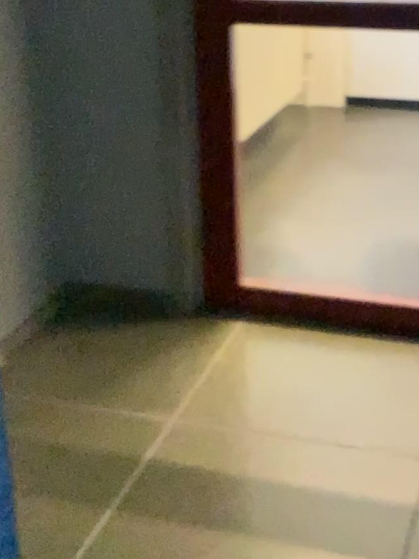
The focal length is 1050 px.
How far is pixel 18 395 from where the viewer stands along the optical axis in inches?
126

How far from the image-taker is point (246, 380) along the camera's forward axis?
10.6 feet

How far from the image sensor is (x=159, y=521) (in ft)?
8.64

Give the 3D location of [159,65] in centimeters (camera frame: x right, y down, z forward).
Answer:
(-16, -69, 334)

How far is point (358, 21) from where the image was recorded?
322 cm

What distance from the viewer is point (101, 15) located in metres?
3.35

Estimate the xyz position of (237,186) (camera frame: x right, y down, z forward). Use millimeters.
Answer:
(124, -421, 4718)

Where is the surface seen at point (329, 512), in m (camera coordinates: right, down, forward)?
(0.29, 0.56, 2.64)

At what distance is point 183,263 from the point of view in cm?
359

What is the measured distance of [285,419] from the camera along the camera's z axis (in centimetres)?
303

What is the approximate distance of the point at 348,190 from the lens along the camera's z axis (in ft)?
15.8

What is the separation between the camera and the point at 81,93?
348 cm
